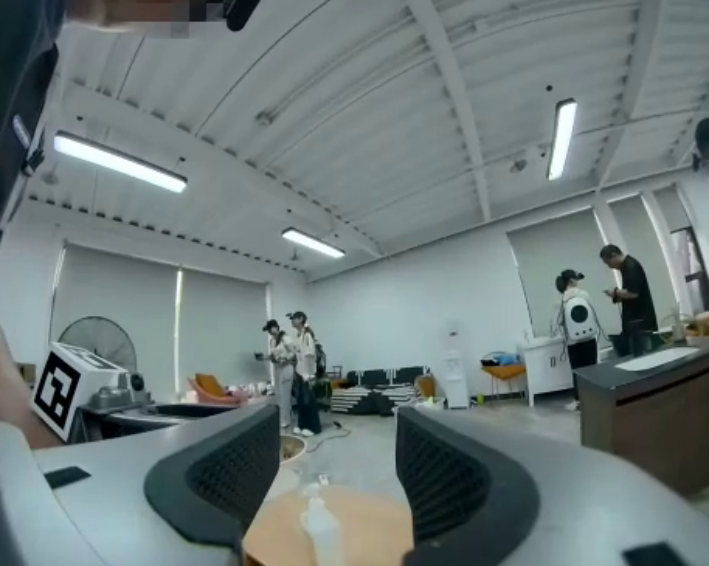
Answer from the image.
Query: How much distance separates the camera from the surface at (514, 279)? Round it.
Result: Depth: 3.1 m.
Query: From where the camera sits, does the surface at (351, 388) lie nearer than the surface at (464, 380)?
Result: no
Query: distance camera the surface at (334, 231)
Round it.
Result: I'd estimate 3.2 m.
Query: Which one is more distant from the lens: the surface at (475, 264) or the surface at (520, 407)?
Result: That's the surface at (475, 264).
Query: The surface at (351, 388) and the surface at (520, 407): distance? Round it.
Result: About 2.5 m.
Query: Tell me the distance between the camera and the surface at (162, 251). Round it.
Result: Roughly 2.8 m from the viewpoint.
